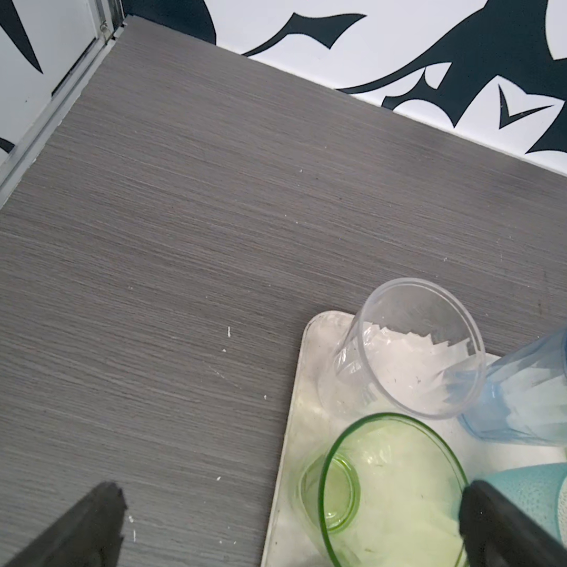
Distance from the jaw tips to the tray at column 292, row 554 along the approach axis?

about 10.0 centimetres

